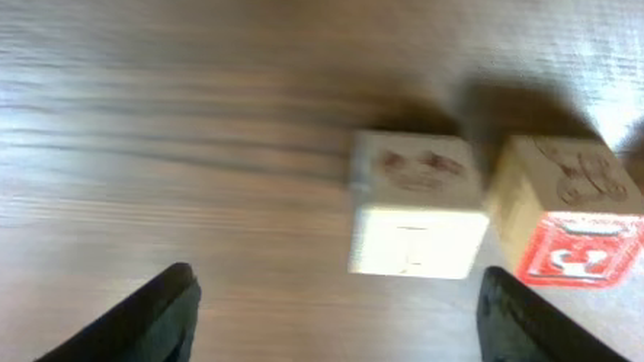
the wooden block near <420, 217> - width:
3.3 centimeters.
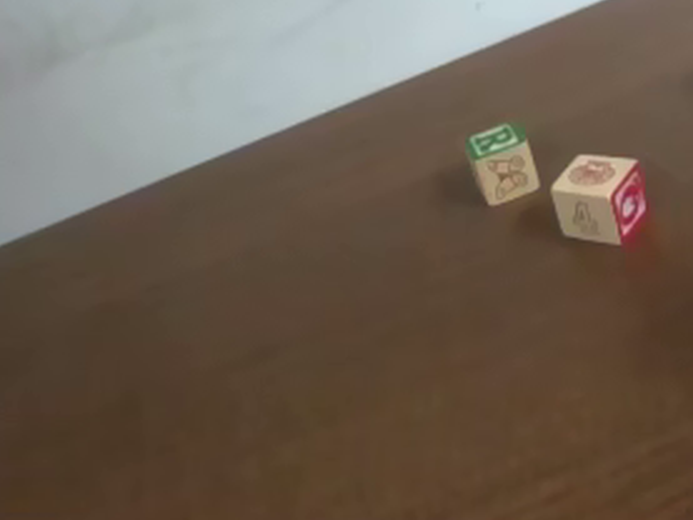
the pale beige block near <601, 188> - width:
4.2 centimeters.
